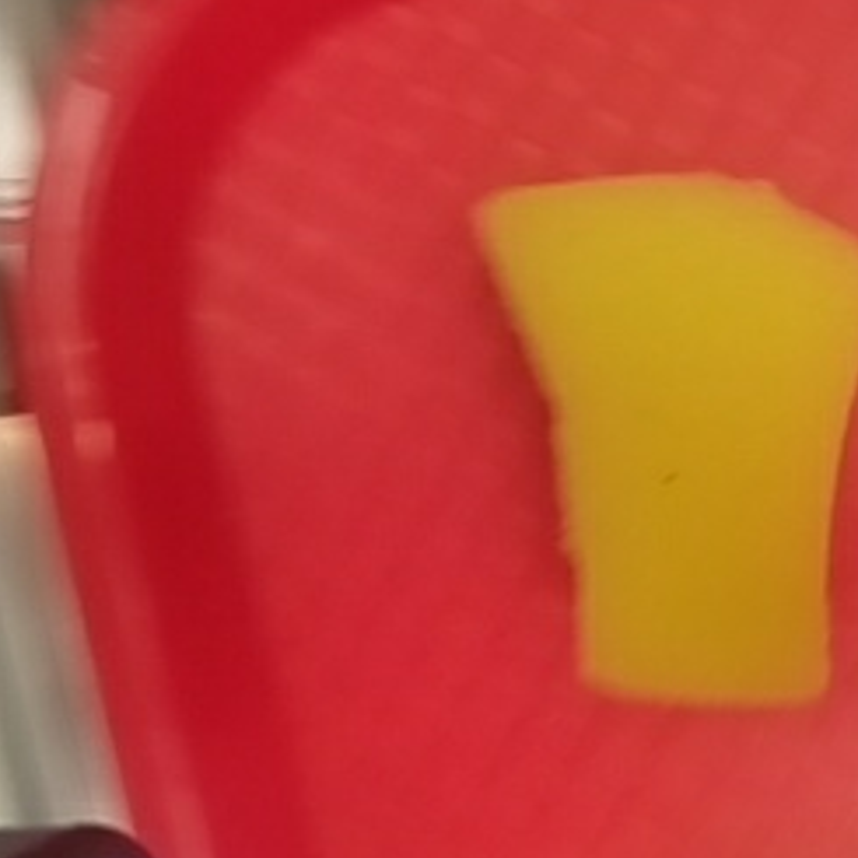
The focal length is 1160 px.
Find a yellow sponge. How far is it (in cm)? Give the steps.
Position in the image: (688, 443)
Edge pixels: (682, 173), (682, 705)
Apparent span = 705 - 173 = 532 px
Real span ≈ 7.7 cm
Depth = focal length * real span / apparent span = 1160 * 7.7 / 532 = 16.8 cm
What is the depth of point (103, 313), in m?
0.17
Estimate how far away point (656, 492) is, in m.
0.17
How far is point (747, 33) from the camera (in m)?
0.17
